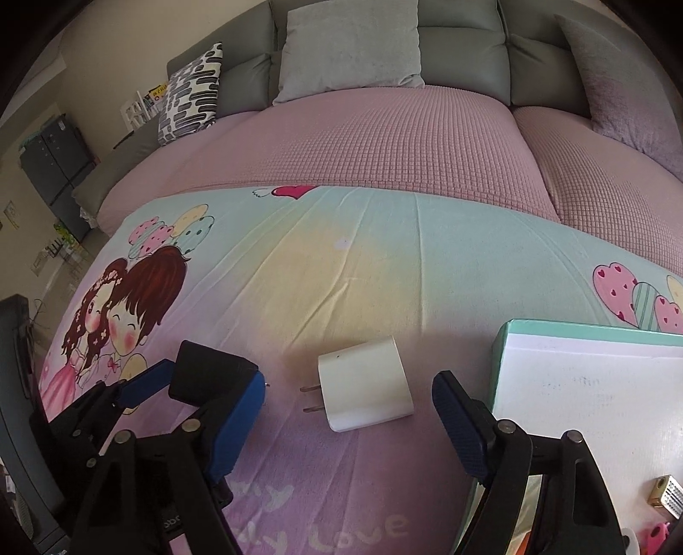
Find the real distance, not the image one, between the surface at (x=463, y=487) and the surface at (x=513, y=215).
0.210 m

In three-dimensional space, how far apart are the surface at (x=305, y=106) and the surface at (x=273, y=152)?
0.225 m

Determine the distance from the surface at (x=289, y=246) to the surface at (x=320, y=439).
0.150 m

Determine whether the surface at (x=394, y=456) or the surface at (x=513, y=215) is closer to the camera.
The surface at (x=394, y=456)

Depth-wise, how much farther is the surface at (x=273, y=152) than the surface at (x=320, y=439)?
0.224 m

what depth is the surface at (x=463, y=487) at
0.100 m

I'd like the distance from the camera to the surface at (x=305, y=106).
0.461 m

please estimate depth for the surface at (x=289, y=246)
0.212 m

